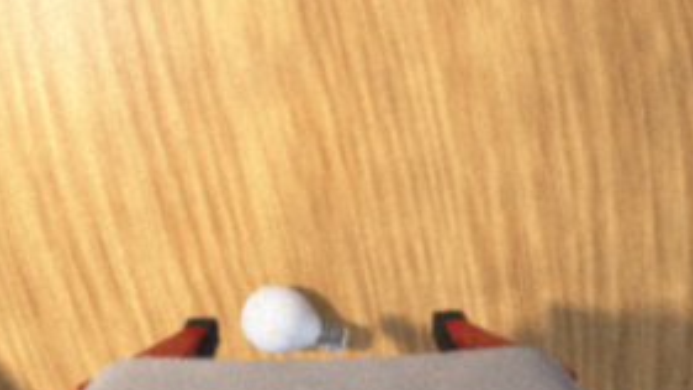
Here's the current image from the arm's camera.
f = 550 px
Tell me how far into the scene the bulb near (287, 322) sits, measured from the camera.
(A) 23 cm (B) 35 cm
(A)

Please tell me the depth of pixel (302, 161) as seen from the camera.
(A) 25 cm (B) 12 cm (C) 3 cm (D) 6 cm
(A)

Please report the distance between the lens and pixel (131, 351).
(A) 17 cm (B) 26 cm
(B)

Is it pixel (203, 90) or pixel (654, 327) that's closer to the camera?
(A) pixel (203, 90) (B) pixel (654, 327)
(A)

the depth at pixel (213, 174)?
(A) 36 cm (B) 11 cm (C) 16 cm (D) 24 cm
(D)

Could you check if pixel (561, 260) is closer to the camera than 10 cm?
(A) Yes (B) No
(B)

